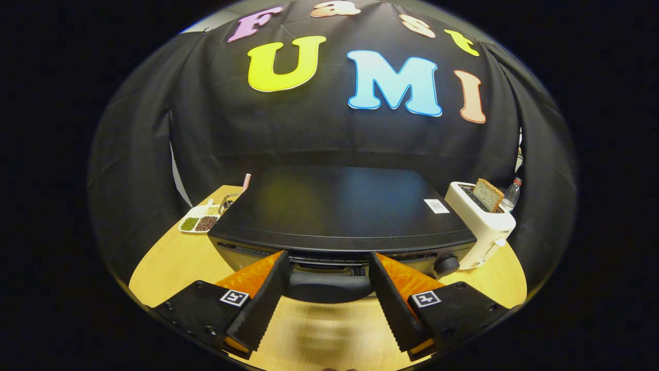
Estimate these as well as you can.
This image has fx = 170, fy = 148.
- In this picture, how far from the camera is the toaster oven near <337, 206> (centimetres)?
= 20.3
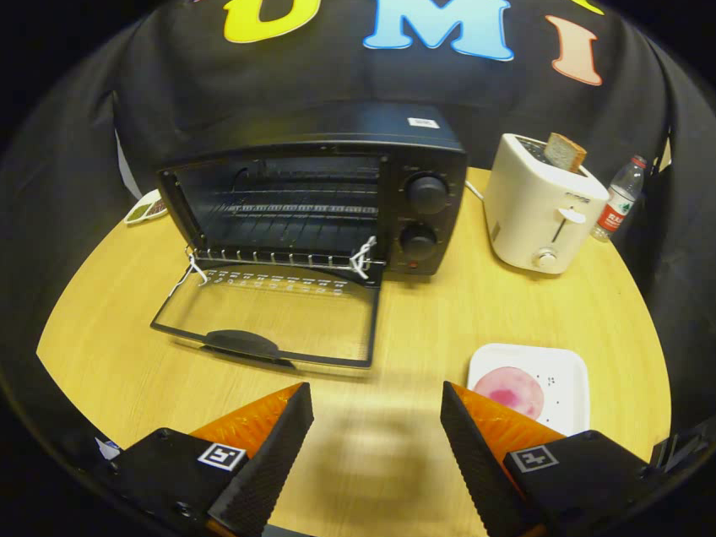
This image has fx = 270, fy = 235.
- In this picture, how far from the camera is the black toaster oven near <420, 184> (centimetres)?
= 22.1
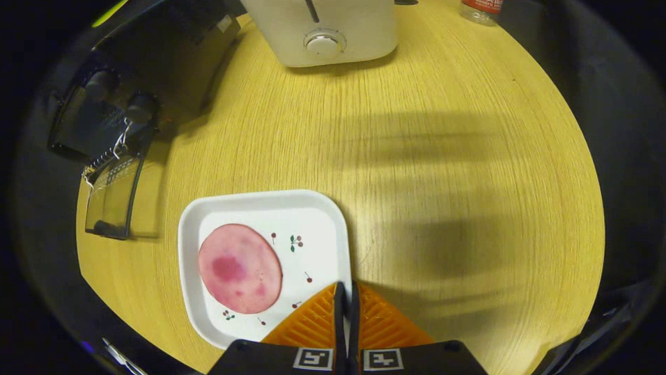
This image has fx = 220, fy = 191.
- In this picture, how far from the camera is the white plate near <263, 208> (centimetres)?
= 16.8
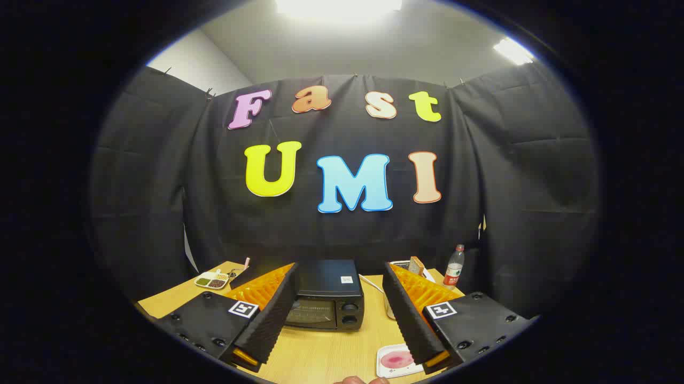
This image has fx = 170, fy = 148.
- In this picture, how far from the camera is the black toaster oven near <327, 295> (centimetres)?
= 31.5
